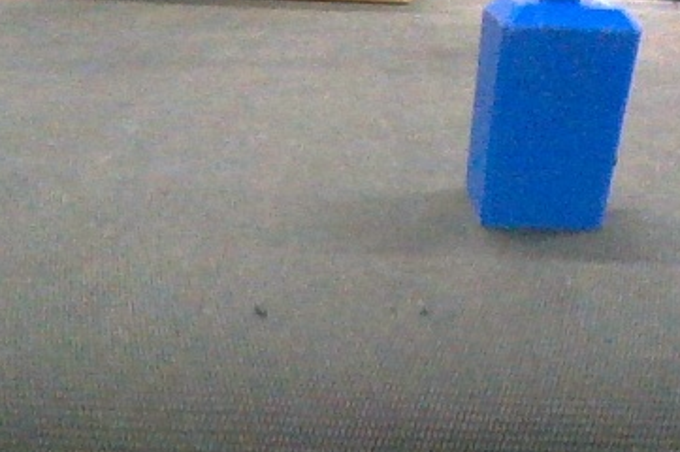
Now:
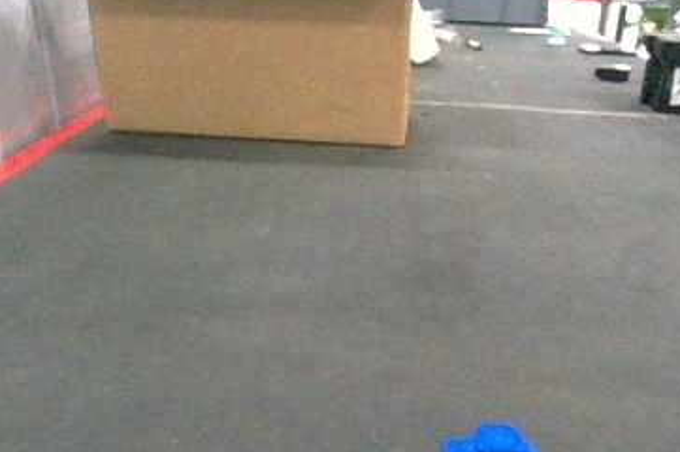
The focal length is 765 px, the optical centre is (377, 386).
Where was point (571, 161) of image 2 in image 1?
hidden
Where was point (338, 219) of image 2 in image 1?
[339, 30]
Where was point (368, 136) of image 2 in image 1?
out of view
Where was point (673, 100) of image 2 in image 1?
out of view
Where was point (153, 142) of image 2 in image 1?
out of view
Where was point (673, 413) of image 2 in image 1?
out of view
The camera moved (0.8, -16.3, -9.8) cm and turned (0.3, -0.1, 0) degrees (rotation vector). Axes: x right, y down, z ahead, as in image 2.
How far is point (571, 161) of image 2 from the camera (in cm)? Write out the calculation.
In image 1: hidden, so can't triangulate
Depth by eye ≈ 112.3 cm
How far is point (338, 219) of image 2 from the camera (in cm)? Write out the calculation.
In image 1: (339, 30)
Lens distortion: small
With the camera's turn undone = (339, 30) rotated by (-0.3, 0.1, 0) degrees = (340, 35)
Disparity in y = 35 − 219 = -184 px
Pixels from centre = 35 − 386 = -351 px
Depth = (focal length × move down − pixels from centre × move ahead) ÷ disparity = (765 × (-16.3) − (-351) × (-9.8)) ÷ (-184) = (-12469.5 − 3439.8) ÷ (-184) = -15909.3 ÷ (-184) = 86.5 cm
